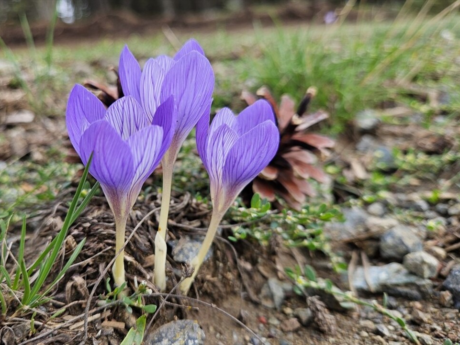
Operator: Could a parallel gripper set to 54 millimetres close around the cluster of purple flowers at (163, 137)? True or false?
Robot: False.
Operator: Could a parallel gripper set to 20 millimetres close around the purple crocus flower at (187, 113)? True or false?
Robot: False.
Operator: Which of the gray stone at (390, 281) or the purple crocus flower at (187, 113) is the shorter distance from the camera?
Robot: The purple crocus flower.
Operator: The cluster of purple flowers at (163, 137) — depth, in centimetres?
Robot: 17.1 centimetres.
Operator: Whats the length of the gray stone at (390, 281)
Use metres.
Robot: 0.050 metres.
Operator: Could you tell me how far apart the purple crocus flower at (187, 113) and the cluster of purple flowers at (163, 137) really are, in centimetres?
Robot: 2.0 centimetres.
